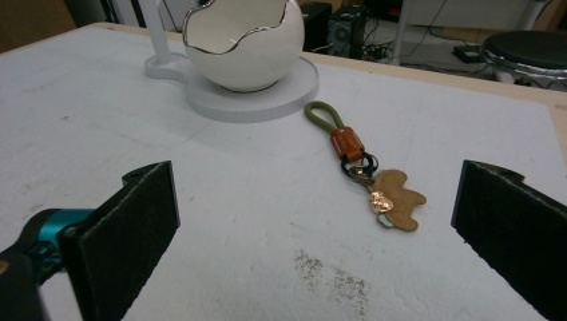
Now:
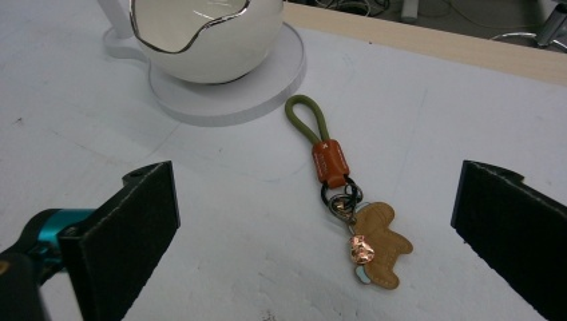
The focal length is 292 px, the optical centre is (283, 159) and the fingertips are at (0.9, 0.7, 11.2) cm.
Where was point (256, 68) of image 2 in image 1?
[279, 81]
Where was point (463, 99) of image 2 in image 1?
[451, 107]
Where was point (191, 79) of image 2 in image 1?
[227, 83]
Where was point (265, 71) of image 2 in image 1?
[286, 84]
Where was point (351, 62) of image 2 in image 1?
[356, 83]
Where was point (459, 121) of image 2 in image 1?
[450, 120]
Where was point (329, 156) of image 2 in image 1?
[346, 138]
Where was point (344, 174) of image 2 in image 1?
[360, 149]
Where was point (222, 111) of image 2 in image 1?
[252, 109]
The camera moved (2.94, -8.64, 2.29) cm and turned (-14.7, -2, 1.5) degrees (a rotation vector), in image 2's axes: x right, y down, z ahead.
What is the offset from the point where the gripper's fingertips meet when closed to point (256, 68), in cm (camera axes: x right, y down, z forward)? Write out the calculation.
Match in image 1: (279, 81)
Lens distortion: small
With the camera's turn undone = (279, 81) rotated by (14.7, 2, -1.5) degrees = (286, -7)
Shift in y = -7 - 68 = -75 px
Pixels from centre = -7 - 159 = -166 px
Depth = (focal length * move down - pixels from centre * move ahead) / shift = (292 * (-8.64) - (-166) * 2.29) / (-75) = (-2522.88 - (-380.14)) / (-75) = -2142.74 / (-75) = 28.6 cm
Right of the camera = (x - centre x) * depth / focal length = (256 - 283) * 28.6 / 292 = -2.6 cm
Down from the camera = (y - centre y) * depth / focal length = (68 - 159) * 28.6 / 292 = -8.9 cm
From the fingertips = (right, down, depth) - fingertips = (-2.6, -8.9, 28.6) - (0.9, 0.7, 11.2) = (-3.5, -9.6, 17.4) cm
Would closing now pinch that exact spot? no
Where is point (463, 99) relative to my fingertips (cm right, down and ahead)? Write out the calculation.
Match in image 1: (451, 107)
Lens distortion: small
With the camera's turn undone = (451, 107) rotated by (14.7, 2, -1.5) degrees = (478, 17)
Shift in y = 17 - 99 = -82 px
Pixels from centre = 17 - 159 = -142 px
Depth = (focal length * move down - pixels from centre * move ahead) / shift = (292 * (-8.64) - (-142) * 2.29) / (-82) = (-2522.88 - (-325.18)) / (-82) = -2197.7 / (-82) = 26.8 cm
Right of the camera ≈ 16.7 cm
Down from the camera ≈ -5.6 cm
From the fingertips = (right, down, depth) - fingertips = (16.7, -5.6, 26.8) - (0.9, 0.7, 11.2) = (15.8, -6.3, 15.6) cm
Would closing now pinch that exact spot? no
